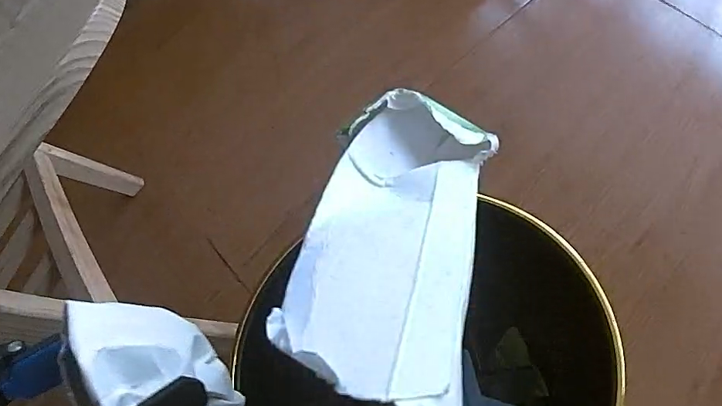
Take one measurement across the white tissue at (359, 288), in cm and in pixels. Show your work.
Real size ≈ 4.0 cm
Edge pixels: (290, 280), (466, 301)
Size in the image = √((466 − 290)² + (301 − 280)²) = 177 px
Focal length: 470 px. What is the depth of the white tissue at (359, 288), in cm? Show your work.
Distance = focal length × real size / size in the image = 470 × 4.0 / 177 = 10.6 cm
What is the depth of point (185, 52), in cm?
83.4
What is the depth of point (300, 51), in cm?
75.2
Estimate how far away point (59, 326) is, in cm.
31.0
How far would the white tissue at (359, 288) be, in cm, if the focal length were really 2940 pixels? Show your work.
Distance = focal length × real size / size in the image = 2940 × 4.0 / 177 = 66.4 cm
